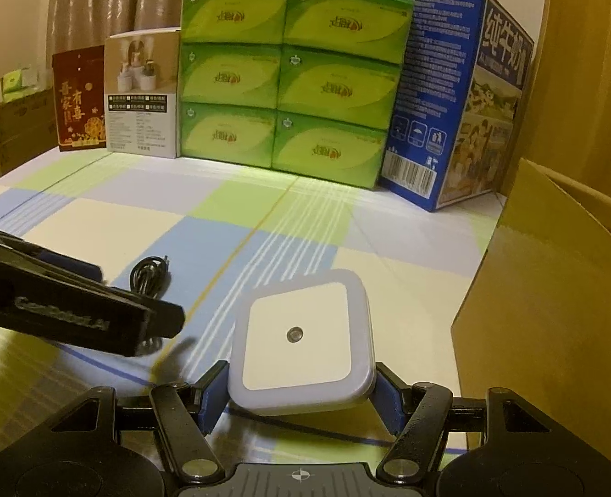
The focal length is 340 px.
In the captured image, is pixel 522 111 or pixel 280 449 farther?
pixel 522 111

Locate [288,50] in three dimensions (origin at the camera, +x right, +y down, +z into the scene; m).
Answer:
(-0.017, -0.223, 0.339)

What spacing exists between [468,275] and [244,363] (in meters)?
0.24

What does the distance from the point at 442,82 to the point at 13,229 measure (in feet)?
1.56

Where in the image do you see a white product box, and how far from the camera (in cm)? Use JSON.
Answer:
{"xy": [143, 98], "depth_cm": 39.4}

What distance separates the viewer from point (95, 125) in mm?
431

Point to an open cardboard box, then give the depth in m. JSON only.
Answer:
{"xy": [576, 318], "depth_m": 0.090}

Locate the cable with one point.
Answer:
[150, 275]

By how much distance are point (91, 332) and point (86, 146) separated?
491mm

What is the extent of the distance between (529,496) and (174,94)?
1.544ft

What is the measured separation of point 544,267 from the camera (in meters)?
0.12

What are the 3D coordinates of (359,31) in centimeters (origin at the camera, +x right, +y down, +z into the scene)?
(5.8, -23.2, 31.1)

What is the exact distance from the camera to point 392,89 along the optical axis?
0.34m

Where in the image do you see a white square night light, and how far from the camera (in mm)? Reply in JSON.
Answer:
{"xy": [301, 346], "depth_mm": 123}

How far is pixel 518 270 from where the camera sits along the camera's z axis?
14.3 cm

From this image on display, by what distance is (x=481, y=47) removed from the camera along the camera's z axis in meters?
0.29

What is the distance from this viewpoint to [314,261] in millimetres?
272

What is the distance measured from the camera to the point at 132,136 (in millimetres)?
426

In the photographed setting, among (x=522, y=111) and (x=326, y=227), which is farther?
(x=522, y=111)

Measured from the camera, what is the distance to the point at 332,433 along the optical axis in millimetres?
151

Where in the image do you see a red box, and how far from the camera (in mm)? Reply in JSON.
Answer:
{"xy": [79, 103], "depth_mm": 403}

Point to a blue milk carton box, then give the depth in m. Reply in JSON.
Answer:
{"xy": [452, 103], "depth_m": 0.324}

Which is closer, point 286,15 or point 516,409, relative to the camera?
point 516,409
